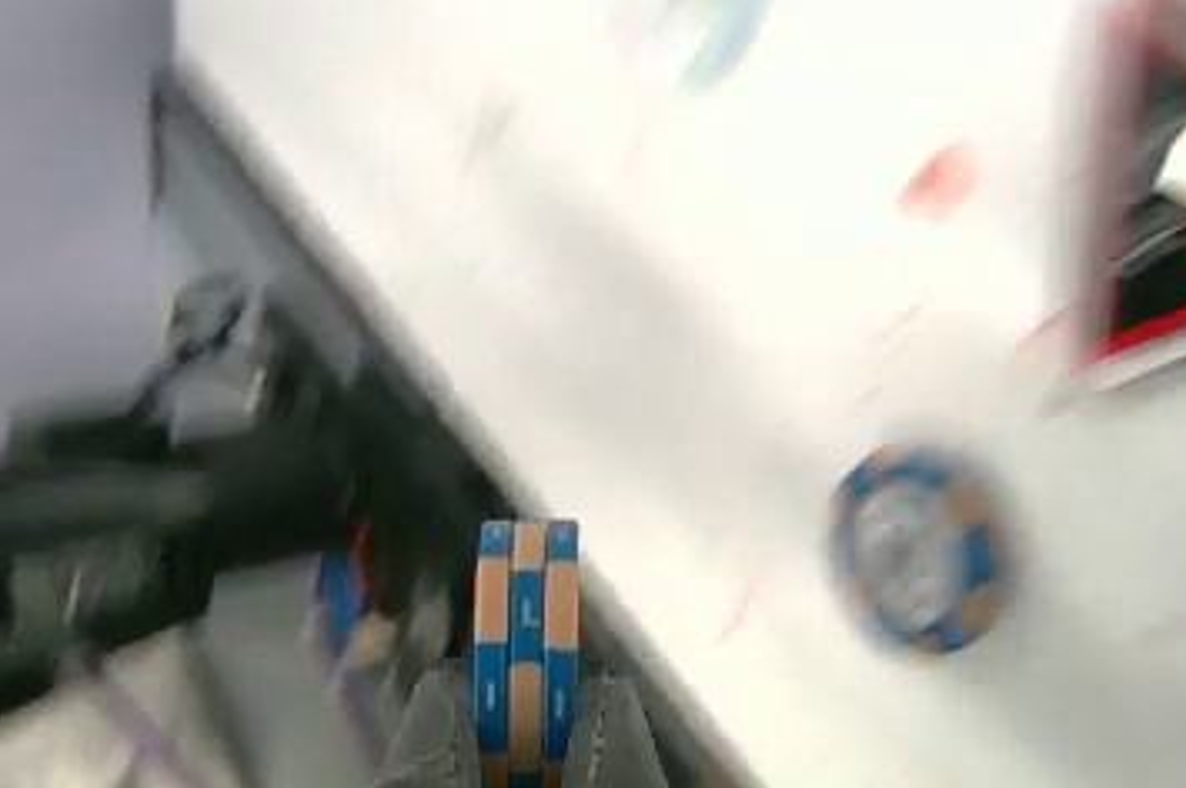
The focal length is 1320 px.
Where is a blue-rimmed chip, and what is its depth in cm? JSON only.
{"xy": [917, 559], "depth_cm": 24.2}
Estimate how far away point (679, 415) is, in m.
0.317
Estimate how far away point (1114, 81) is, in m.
0.189
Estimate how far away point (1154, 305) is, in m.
0.190
